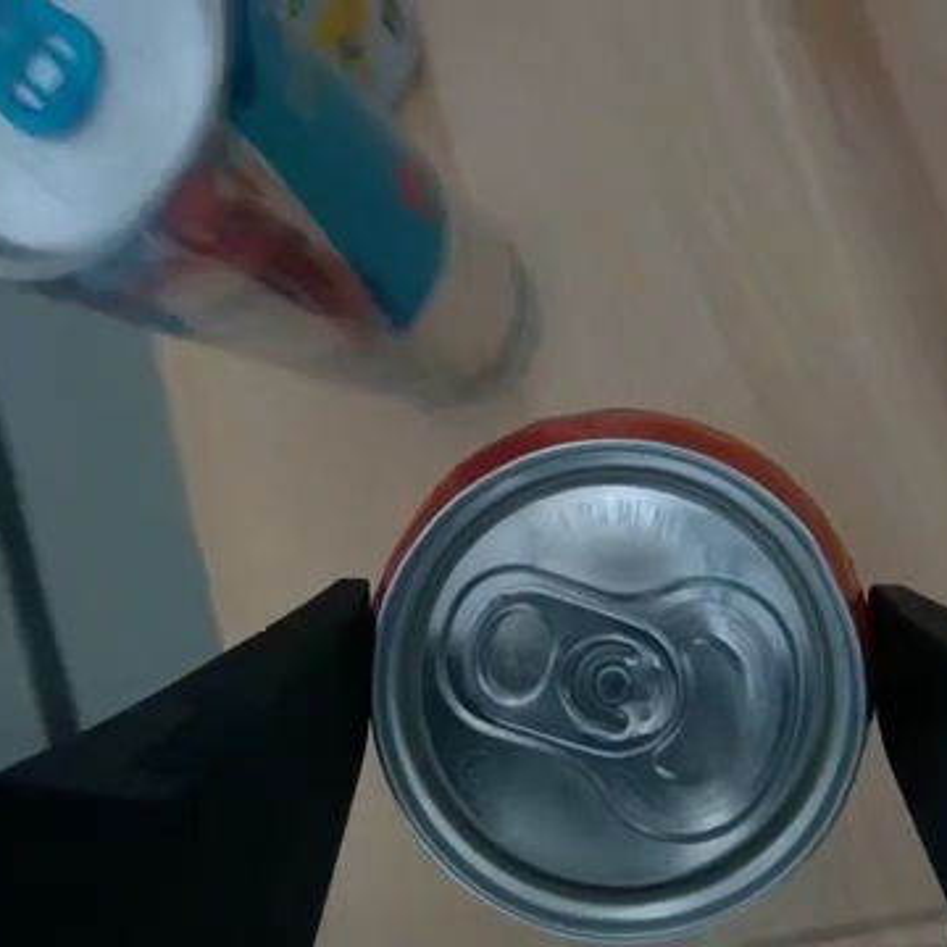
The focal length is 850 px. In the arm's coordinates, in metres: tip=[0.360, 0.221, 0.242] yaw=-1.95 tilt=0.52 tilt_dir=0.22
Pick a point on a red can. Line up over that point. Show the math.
Red can: pixel (622, 690)
Where the gripper would land: (645, 631)
Gap right in the image ~ 0.000 m
Gap up in the image ~ -0.005 m
Image right, in the arm's axes = (cos(yaw), sin(yaw)) = (cos(-1.95), sin(-1.95)) = (-0.370, -0.929)
Image up, in the arm's axes = (-sin(yaw), cos(yaw)) = (0.929, -0.370)
Move = gap right * image right + gap up * image up = 0.000 * (-0.370, -0.929) + (-0.005) * (0.929, -0.370) = (-0.005, 0.002) m
Target = tip + move = (0.360, 0.221) + (-0.005, 0.002) = (0.355, 0.223) m
Length of the move = sqrt((-0.005)**2 + 0.002**2) = 0.005 m
Lined up already (within 0.02 m)? 0.005 < 0.02, so yes
